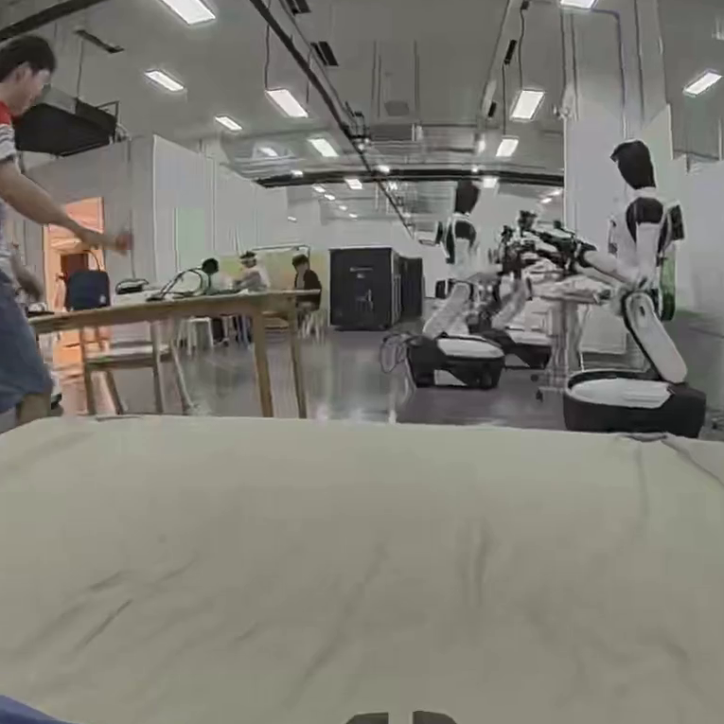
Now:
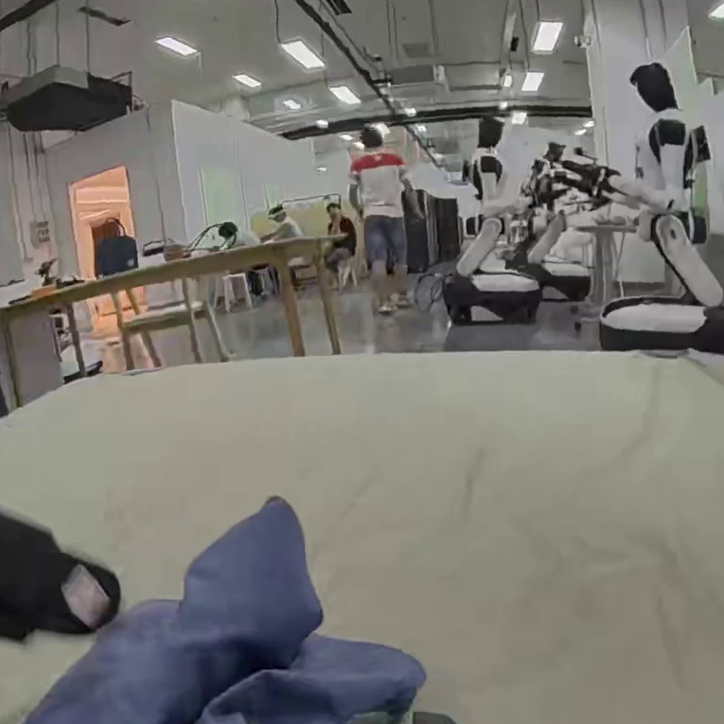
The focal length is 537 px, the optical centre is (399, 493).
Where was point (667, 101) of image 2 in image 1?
[646, 179]
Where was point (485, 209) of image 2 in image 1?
[456, 274]
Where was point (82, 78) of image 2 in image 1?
[70, 102]
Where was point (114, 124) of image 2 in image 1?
[95, 153]
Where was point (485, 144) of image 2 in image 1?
[460, 209]
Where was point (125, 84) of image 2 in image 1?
[110, 114]
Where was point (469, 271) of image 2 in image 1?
[435, 334]
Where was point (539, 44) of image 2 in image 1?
[518, 112]
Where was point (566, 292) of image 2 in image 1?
[527, 360]
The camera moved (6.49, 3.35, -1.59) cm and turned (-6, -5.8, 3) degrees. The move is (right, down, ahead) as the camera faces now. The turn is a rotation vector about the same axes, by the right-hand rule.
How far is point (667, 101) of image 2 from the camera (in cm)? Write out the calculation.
Match in image 1: (646, 179)
Lens distortion: too large to triangulate
Depth by eye ≈ 183.0 cm
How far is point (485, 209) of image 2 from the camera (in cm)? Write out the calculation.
Match in image 1: (456, 274)
Lens distortion: too large to triangulate
Depth by eye ≈ 338.8 cm
